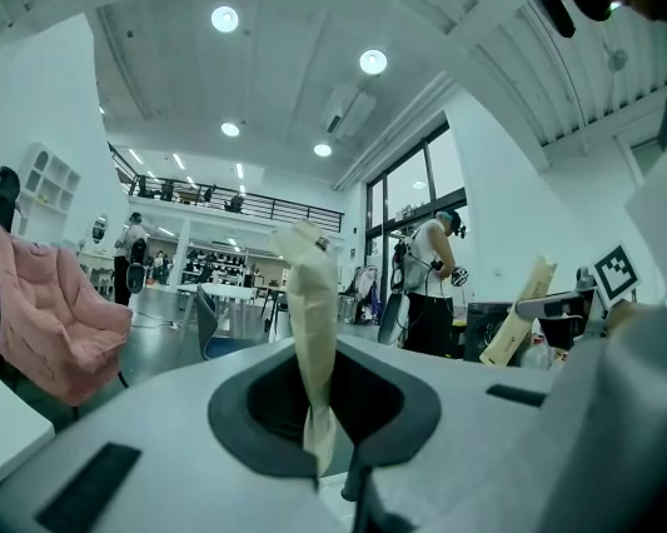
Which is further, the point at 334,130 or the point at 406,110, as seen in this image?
the point at 334,130

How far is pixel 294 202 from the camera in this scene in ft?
20.896

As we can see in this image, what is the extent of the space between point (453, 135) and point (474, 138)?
0.488 meters

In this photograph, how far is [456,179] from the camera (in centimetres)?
312.1

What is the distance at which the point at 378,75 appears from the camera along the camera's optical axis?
10.158 feet

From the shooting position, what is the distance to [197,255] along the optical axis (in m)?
4.984

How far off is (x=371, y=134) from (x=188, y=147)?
655.0cm

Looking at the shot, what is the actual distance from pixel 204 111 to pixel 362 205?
235.00 inches

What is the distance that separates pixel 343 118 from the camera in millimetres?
4009

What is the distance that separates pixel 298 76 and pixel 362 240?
4.969 meters

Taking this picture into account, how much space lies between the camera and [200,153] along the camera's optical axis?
5.225m

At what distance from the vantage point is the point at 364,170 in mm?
5533

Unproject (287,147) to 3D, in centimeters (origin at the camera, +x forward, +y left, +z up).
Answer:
(565.8, 155.9, 416.6)

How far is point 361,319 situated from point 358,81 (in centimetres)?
593.0

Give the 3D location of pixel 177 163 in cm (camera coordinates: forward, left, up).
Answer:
(556.8, 646.4, 419.5)

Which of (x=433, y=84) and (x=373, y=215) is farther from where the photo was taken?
(x=373, y=215)

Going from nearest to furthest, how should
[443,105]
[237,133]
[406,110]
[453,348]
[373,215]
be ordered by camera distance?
[453,348] → [443,105] → [406,110] → [237,133] → [373,215]

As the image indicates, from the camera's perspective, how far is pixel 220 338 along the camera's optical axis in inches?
46.45

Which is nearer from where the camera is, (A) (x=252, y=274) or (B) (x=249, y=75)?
(B) (x=249, y=75)

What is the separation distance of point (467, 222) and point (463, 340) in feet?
6.577

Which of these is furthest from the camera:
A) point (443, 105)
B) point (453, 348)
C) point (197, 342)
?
point (443, 105)

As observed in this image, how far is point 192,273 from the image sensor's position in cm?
471.6

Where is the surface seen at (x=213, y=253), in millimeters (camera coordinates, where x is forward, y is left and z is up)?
(5305, 3818, 355)
